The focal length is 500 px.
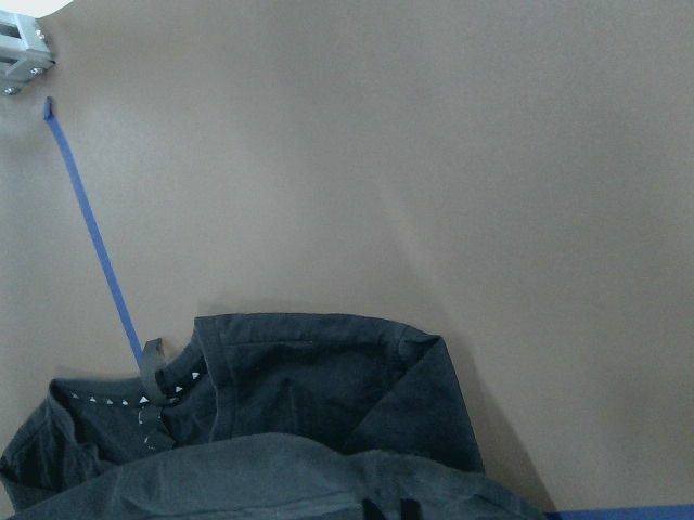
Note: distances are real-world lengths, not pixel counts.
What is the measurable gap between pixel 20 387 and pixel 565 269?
46.9 cm

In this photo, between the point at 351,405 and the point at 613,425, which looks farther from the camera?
the point at 351,405

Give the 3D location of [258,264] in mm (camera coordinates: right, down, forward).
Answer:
(-59, 4, 327)

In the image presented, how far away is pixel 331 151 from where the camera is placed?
29.2 centimetres

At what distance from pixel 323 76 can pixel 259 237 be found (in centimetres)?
10.7

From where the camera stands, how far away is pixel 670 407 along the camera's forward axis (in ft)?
0.79

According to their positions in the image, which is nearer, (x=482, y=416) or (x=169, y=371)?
(x=482, y=416)

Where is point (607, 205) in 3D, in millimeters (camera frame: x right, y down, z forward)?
(124, -25, 239)

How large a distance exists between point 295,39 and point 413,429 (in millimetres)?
235

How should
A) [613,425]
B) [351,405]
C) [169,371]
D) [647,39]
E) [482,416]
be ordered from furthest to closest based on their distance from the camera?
[169,371] → [351,405] → [482,416] → [613,425] → [647,39]

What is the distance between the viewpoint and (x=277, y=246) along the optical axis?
31.9cm

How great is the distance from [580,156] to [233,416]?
0.883 ft

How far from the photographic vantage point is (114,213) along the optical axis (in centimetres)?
37.0

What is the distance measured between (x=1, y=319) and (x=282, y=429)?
296 mm

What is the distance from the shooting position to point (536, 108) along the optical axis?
9.64 inches

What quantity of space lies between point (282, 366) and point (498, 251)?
0.508ft

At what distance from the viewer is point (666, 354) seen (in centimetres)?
23.9

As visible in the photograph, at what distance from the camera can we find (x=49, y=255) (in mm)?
407

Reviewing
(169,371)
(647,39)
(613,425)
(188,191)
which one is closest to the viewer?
(647,39)

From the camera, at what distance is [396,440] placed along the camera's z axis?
0.968 ft

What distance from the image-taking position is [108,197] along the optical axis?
36.9 cm

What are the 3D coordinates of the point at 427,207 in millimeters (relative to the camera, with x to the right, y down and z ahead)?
(44, -28, 275)

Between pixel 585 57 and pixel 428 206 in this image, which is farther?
pixel 428 206
